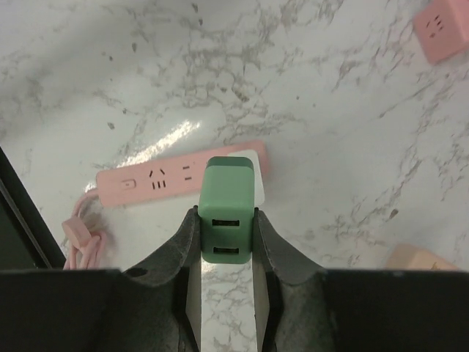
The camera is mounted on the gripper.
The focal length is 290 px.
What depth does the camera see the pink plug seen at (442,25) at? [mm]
310 millimeters
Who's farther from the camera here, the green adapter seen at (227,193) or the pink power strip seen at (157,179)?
the pink power strip
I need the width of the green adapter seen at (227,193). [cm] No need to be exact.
3 centimeters
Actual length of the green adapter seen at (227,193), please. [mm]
58 millimeters
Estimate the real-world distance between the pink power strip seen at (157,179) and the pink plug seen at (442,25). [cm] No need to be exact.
36 centimeters
